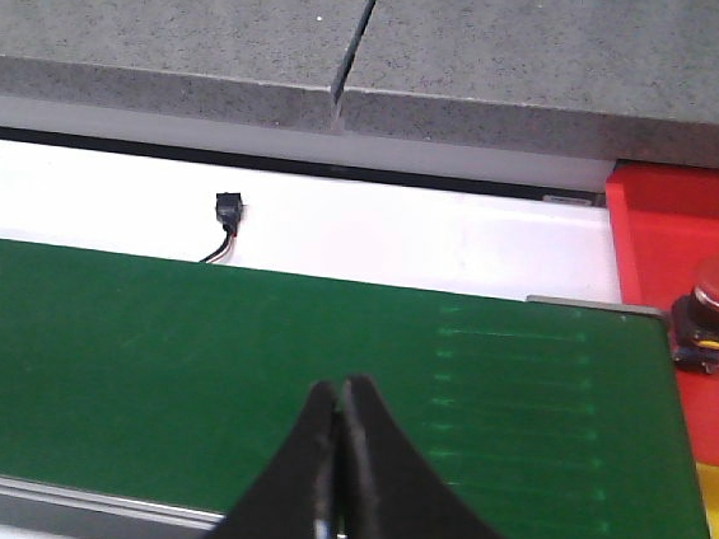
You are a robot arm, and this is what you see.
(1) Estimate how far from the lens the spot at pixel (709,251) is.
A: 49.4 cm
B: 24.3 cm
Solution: A
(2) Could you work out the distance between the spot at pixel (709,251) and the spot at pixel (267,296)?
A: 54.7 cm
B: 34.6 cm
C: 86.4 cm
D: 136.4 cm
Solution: B
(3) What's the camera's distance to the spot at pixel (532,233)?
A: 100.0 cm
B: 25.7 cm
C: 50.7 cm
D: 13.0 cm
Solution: C
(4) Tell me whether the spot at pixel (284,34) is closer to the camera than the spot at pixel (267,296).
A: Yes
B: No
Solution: B
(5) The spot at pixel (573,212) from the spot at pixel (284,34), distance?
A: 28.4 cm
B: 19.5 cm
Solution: A
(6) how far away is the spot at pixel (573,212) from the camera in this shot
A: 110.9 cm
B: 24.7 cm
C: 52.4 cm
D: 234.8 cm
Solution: C
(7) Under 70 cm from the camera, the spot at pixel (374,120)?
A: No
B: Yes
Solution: B
